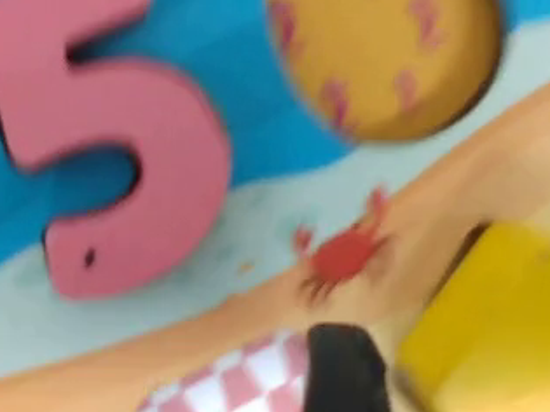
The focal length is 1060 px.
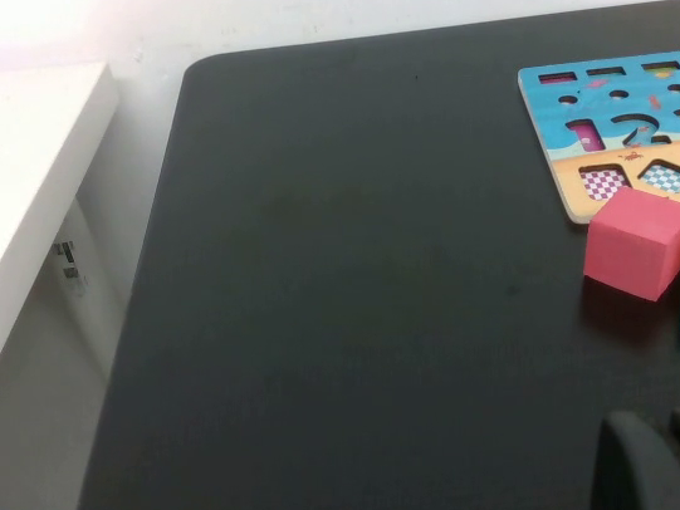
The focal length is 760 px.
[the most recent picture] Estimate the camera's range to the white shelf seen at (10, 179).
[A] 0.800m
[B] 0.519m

[B] 0.519m

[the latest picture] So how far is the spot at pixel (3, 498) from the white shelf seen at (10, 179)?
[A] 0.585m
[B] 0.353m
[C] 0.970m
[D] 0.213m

[A] 0.585m

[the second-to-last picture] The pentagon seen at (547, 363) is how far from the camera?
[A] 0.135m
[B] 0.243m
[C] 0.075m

[A] 0.135m

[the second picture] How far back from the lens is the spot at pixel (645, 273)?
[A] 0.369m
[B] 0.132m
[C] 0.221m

[A] 0.369m

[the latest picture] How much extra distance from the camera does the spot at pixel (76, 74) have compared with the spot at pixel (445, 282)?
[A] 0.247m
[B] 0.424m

[A] 0.247m

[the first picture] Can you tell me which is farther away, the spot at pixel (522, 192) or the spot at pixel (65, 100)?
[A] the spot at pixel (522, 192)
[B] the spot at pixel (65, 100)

[A] the spot at pixel (522, 192)

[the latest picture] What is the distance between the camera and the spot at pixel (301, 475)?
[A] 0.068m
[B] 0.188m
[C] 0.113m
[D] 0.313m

[D] 0.313m

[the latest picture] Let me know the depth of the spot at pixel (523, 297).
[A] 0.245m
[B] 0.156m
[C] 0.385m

[C] 0.385m

